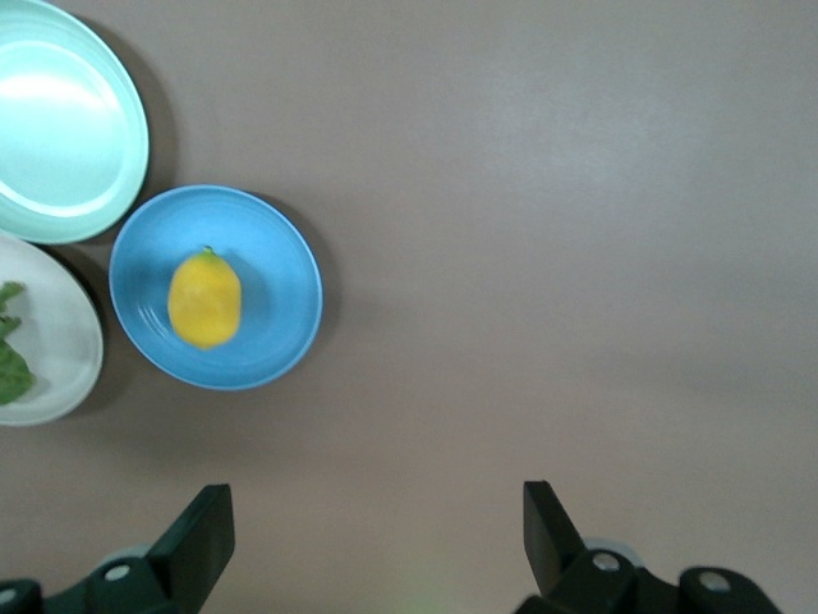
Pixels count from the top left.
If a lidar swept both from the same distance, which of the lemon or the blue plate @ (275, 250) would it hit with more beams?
the blue plate
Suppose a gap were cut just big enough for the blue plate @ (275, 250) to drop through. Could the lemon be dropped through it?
yes
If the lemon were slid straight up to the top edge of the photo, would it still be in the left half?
yes
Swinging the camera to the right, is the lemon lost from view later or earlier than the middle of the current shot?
earlier
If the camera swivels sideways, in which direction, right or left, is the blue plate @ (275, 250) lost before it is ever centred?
right
